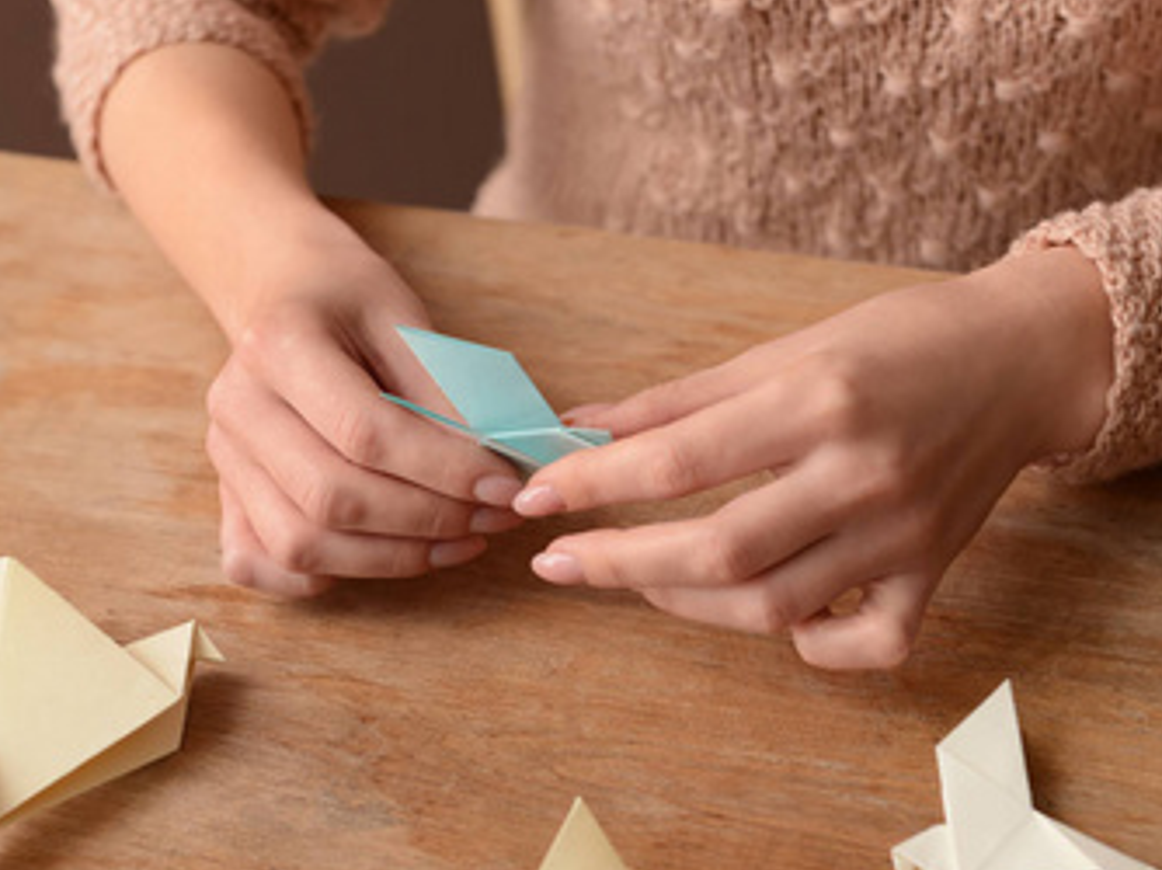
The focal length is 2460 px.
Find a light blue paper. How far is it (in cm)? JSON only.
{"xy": [495, 401], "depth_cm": 68.5}
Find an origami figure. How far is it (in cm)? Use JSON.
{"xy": [19, 697], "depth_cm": 65.9}
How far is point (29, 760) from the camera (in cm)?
64.4
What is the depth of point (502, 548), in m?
0.717
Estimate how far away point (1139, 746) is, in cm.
64.8
